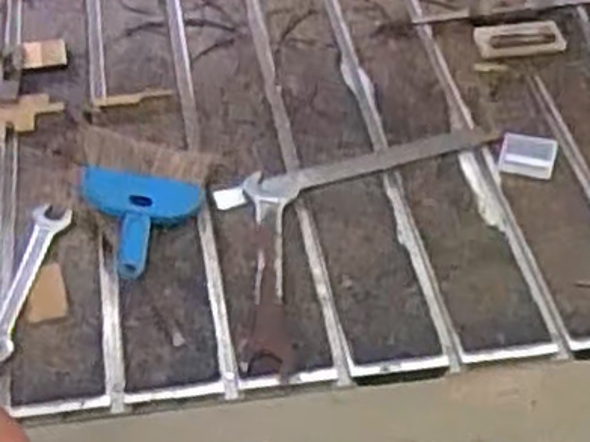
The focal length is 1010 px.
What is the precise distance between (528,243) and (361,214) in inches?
6.66

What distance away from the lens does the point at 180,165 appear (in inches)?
41.00

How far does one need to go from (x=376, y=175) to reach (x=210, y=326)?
264 millimetres

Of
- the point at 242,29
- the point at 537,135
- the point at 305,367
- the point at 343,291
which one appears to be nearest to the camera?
the point at 305,367

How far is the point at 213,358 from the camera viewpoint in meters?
0.897

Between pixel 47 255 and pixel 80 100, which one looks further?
pixel 80 100

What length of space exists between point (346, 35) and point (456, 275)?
0.391 metres

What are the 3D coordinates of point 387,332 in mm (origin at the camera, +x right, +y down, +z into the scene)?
(85, 103, 933)

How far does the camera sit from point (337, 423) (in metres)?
0.949

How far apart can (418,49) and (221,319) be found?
1.590 feet

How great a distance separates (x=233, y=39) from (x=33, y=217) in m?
0.364

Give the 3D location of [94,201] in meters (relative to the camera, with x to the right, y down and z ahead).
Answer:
(-0.203, -0.020, 1.011)

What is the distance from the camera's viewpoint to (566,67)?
119.9 cm

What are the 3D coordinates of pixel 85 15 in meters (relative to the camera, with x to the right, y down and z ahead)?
(-0.267, -0.261, 1.277)

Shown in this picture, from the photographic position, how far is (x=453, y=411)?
0.954m

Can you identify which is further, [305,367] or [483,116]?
[483,116]

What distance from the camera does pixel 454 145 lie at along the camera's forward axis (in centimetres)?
111.1

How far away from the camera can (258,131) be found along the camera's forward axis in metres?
1.124

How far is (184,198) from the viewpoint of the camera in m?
1.018

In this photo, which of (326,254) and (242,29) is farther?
(242,29)

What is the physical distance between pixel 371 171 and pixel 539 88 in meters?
0.240

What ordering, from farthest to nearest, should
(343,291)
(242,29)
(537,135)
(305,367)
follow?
(242,29), (537,135), (343,291), (305,367)

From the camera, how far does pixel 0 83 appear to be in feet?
3.798
